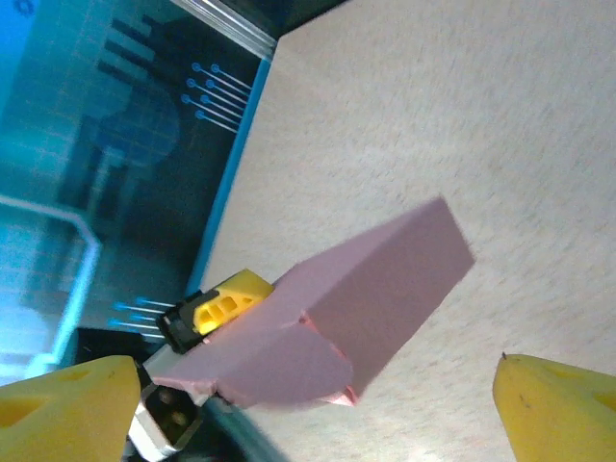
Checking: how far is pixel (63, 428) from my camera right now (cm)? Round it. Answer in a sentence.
The camera is separated from pixel (63, 428) by 7cm.
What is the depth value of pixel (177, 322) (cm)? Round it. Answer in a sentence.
The range from the camera to pixel (177, 322) is 29cm.
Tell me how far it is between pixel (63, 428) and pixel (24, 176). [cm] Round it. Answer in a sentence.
The vector from pixel (63, 428) to pixel (24, 176) has a length of 78cm.
